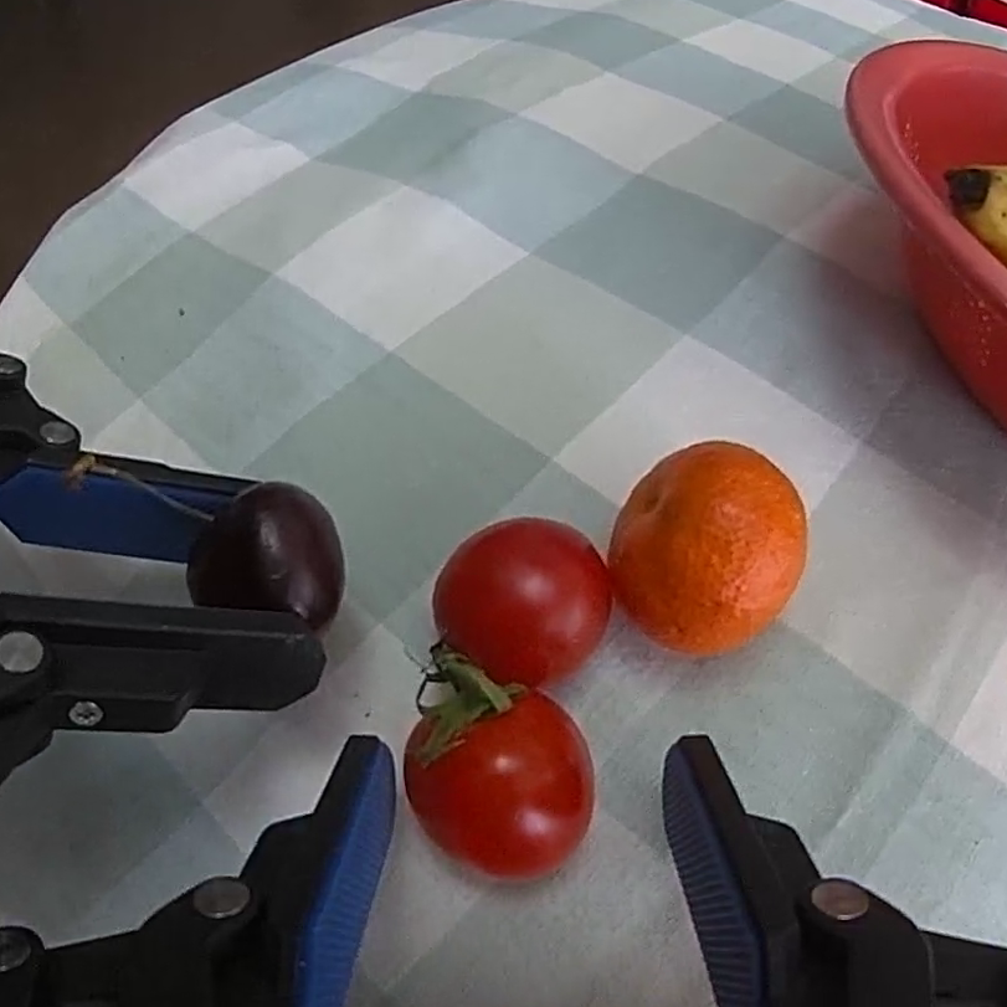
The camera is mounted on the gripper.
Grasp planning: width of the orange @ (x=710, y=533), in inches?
About 1.5 inches.
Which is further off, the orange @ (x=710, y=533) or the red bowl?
The red bowl.
